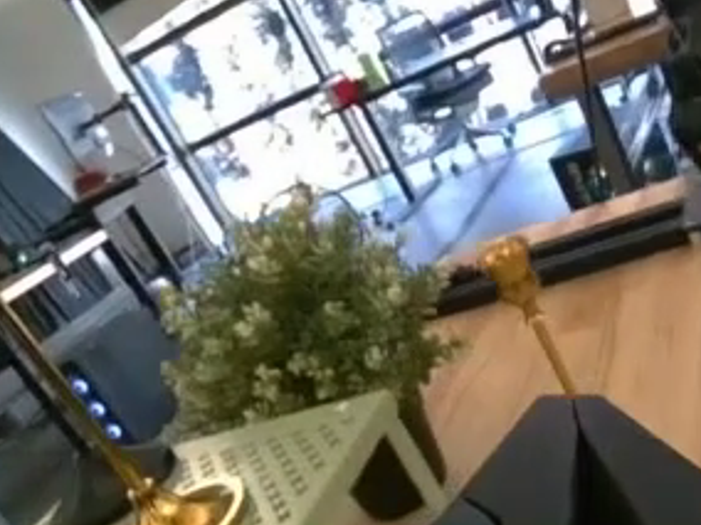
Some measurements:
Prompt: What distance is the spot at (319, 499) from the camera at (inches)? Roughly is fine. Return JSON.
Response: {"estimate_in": 14}

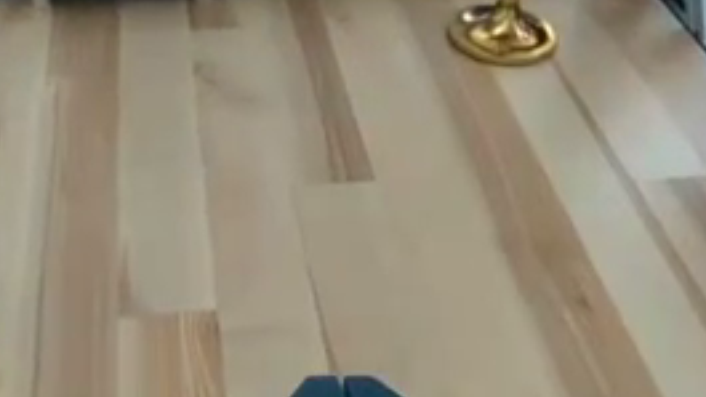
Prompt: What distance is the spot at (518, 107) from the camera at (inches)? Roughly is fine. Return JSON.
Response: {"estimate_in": 21}

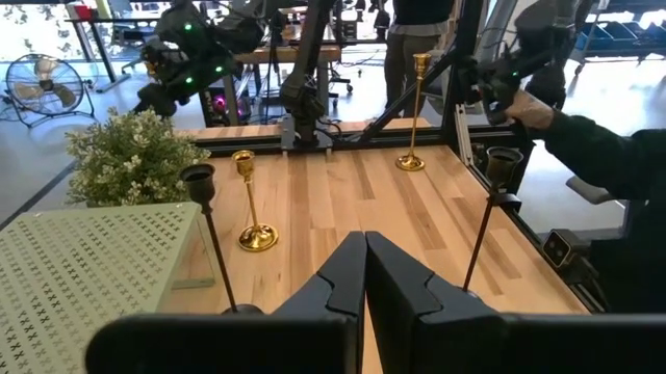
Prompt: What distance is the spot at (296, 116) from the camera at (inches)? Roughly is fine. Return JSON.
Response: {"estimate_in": 32}

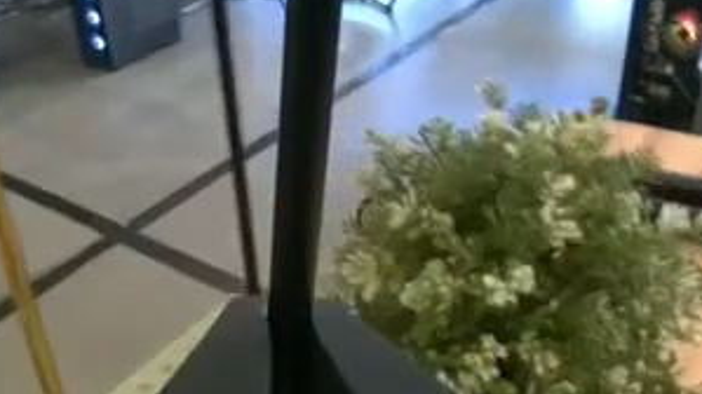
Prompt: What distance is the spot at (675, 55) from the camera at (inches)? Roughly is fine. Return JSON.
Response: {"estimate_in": 102}

